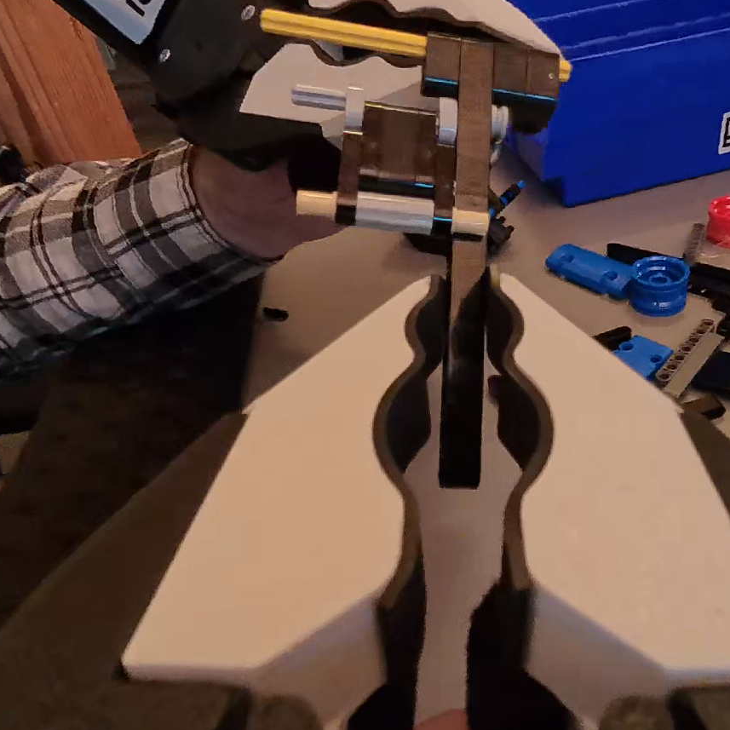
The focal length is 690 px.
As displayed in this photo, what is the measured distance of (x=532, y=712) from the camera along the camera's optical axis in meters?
0.209

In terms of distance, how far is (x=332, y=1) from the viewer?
0.690ft

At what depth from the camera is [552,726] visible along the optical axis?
20.3 cm

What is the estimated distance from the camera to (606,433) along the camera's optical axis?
8.7cm

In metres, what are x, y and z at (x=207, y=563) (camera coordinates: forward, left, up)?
(0.077, 0.015, -0.021)

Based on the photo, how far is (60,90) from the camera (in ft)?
2.304

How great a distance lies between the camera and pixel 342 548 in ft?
0.251

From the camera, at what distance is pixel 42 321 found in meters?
0.384

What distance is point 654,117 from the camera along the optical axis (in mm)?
418

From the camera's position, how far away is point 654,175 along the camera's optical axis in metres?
0.450
